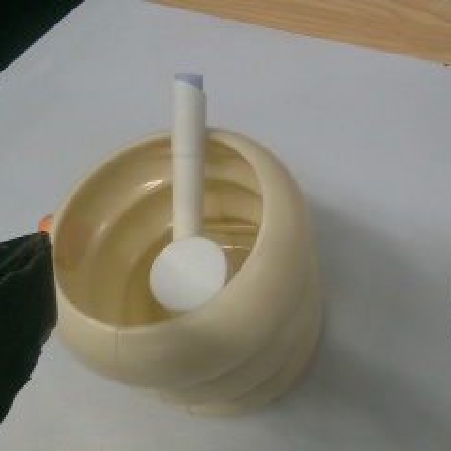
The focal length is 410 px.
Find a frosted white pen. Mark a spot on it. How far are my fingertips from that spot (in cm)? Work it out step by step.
Where the fingertips would meet: pixel (243, 249), depth ≈ 11.2 cm
Frosted white pen: pixel (188, 132), depth ≈ 14.6 cm
Ahead = object depth - fingertip depth = 14.6 - 11.2 = 3.4 cm
Right of the fingertips ≈ -1.7 cm
Down from the fingertips ≈ -4.0 cm
Total distance = √(ahead² + right² + down²) = √(3.4² + (-1.7)² + (-4.0)²) = 5.5 cm
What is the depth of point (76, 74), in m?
0.394
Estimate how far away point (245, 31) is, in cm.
35.4
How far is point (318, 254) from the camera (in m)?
0.224
